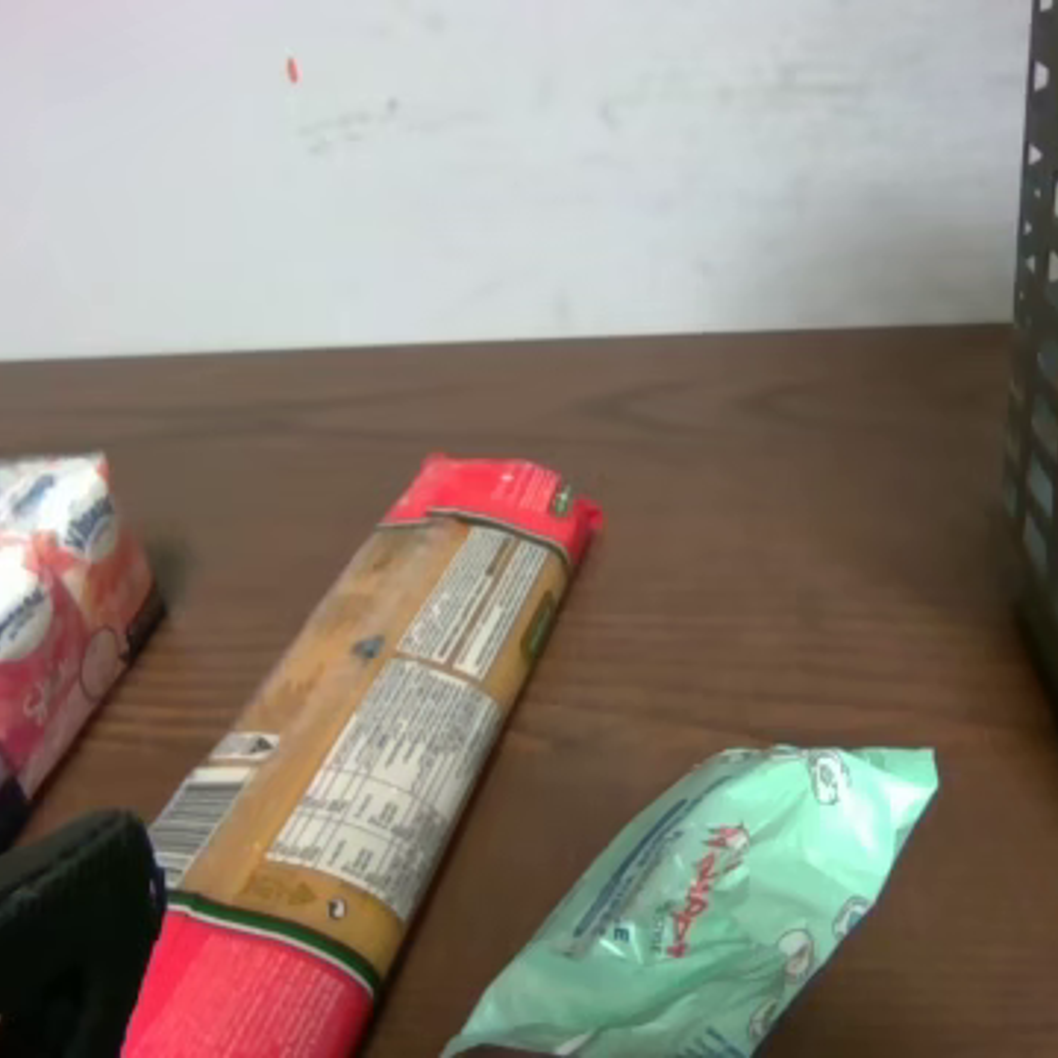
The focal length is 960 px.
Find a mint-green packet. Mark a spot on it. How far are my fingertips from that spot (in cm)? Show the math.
Where the fingertips would meet: at (604, 868), depth ≈ 9.5 cm
Mint-green packet: at (709, 912), depth ≈ 22.1 cm
Forward = object depth − fingertip depth = 22.1 − 9.5 = 12.6 cm
Right of the fingertips ≈ 2.3 cm
Down from the fingertips ≈ 5.5 cm
Straight-line distance = √(forward² + right² + down²) = √(12.6² + 2.3² + 5.5²) = 13.9 cm
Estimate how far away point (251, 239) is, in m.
0.587
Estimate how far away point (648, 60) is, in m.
0.523
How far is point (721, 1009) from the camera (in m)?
0.216
